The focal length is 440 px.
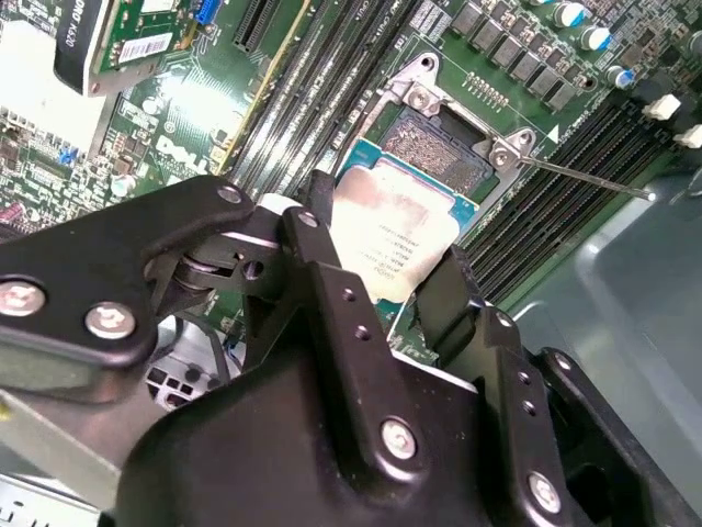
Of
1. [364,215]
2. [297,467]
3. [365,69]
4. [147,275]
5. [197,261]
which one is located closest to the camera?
[297,467]

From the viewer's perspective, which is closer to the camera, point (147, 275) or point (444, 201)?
point (147, 275)

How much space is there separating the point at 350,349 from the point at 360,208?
75mm

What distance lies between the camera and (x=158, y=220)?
87 millimetres

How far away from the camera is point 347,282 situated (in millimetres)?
92

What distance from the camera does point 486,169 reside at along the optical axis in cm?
20.2

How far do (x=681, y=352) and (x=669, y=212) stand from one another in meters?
0.069

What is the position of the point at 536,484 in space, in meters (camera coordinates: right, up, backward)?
(0.030, -0.036, -0.069)

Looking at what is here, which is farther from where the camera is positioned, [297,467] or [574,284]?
[574,284]

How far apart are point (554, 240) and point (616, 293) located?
4.0 cm

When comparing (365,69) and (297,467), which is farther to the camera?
(365,69)

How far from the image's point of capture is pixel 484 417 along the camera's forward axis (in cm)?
8.7

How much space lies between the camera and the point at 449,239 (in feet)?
0.488

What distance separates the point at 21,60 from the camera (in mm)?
182

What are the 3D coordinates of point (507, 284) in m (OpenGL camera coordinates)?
(0.086, -0.014, -0.236)

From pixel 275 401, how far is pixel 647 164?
0.683ft

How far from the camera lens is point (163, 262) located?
0.087 metres

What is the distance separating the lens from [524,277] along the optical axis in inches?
9.17

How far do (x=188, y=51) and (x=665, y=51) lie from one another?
19.8 cm

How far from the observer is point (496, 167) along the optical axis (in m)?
0.199

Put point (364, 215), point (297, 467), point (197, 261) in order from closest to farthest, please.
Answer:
point (297, 467) < point (197, 261) < point (364, 215)

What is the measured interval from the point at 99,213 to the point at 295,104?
0.128 meters

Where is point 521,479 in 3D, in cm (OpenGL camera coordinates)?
(2.7, -3.5, -6.9)
